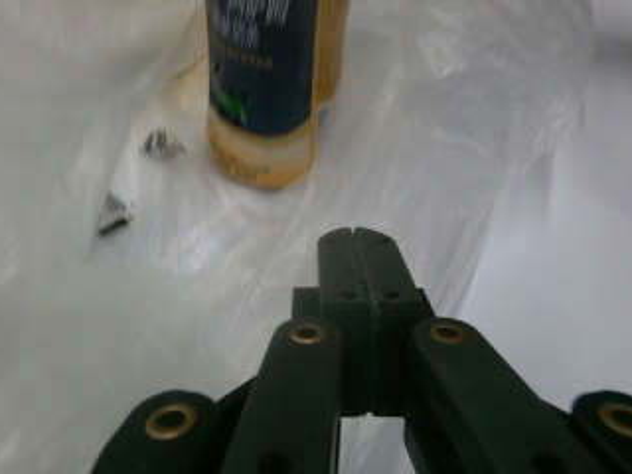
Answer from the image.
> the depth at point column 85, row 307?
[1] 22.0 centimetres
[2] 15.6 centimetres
[2] 15.6 centimetres
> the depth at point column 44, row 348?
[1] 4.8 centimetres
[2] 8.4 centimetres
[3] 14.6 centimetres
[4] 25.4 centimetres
[3] 14.6 centimetres
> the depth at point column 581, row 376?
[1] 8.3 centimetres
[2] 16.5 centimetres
[2] 16.5 centimetres
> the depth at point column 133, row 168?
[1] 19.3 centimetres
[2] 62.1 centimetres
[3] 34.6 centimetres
[1] 19.3 centimetres
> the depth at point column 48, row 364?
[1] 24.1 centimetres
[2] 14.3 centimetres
[2] 14.3 centimetres
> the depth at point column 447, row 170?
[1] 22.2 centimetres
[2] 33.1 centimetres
[1] 22.2 centimetres
